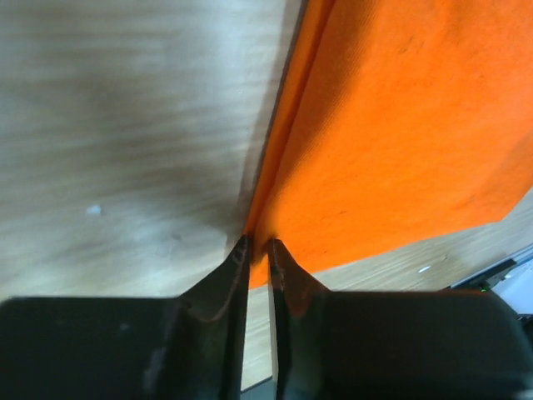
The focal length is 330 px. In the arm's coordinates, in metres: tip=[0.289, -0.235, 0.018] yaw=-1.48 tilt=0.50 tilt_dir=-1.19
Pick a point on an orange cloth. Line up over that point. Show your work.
Orange cloth: at (400, 145)
Going straight down, the gripper lands at: (259, 241)
Gap right in the picture ≈ 0.069 m
Gap up in the picture ≈ 0.034 m
Picture right, in the arm's axes = (cos(yaw), sin(yaw)) = (cos(-1.48), sin(-1.48)) = (0.091, -0.996)
Picture up, in the arm's axes = (-sin(yaw), cos(yaw)) = (0.996, 0.091)
Move = gap right × picture right + gap up × picture up = 0.069 × (0.091, -0.996) + 0.034 × (0.996, 0.091) = (0.040, -0.066) m
New position = tip + move = (0.289, -0.235) + (0.040, -0.066) = (0.329, -0.301) m
Distance to move = √(0.040² + (-0.066)²) = 0.077 m
Lined up to begin with (within 0.02 m)? 0.077 ≥ 0.02, so no
